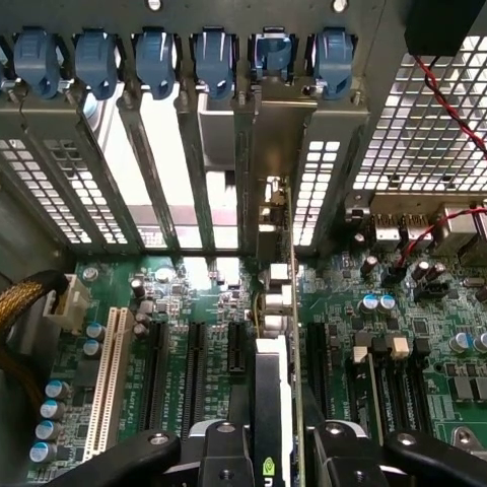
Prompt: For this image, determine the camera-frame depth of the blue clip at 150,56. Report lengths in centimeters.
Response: 13.1 centimeters

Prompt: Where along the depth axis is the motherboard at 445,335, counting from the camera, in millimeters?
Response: 209 millimeters

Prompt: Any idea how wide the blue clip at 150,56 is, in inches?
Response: 0.5 inches

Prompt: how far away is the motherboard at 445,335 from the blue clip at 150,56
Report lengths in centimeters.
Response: 19.3 centimeters

